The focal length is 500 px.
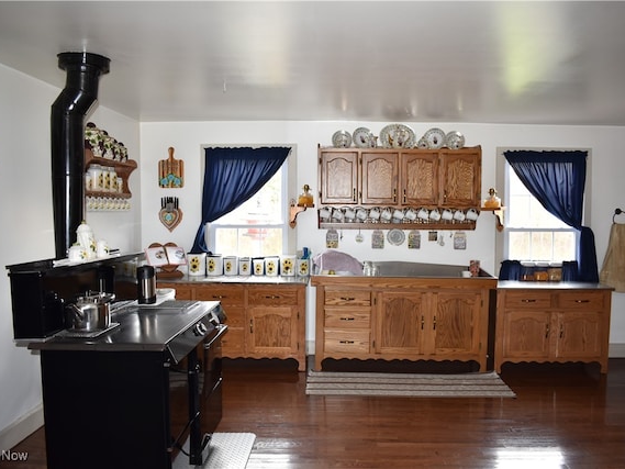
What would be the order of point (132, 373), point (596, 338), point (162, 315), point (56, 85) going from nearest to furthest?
1. point (132, 373)
2. point (162, 315)
3. point (56, 85)
4. point (596, 338)

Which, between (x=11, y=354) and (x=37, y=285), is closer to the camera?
(x=37, y=285)

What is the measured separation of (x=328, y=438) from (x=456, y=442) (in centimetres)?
87

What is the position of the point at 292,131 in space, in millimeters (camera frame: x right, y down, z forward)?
(-211, -1105, 5304)

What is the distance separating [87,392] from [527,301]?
153 inches

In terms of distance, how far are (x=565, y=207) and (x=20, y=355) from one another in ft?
16.9

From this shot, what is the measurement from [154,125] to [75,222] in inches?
99.4

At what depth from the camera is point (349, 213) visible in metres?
5.22

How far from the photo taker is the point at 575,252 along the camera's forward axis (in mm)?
5360

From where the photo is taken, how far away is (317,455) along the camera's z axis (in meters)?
3.18

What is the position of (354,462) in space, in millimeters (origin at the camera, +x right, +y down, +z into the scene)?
(261, 1424, 3085)

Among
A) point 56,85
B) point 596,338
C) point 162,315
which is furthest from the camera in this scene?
point 596,338

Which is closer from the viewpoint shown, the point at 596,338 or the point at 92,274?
the point at 92,274

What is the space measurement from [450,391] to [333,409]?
3.58ft

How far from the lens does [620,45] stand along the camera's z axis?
2.72 meters

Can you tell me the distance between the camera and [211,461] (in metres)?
3.07

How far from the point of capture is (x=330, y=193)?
502cm

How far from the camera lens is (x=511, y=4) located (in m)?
2.23

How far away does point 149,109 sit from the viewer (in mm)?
4672

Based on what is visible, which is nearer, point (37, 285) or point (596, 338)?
point (37, 285)

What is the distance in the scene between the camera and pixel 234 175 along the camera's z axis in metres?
5.29

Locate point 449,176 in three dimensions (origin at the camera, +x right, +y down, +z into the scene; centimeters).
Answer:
(138, -59, 497)

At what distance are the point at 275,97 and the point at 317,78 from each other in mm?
699
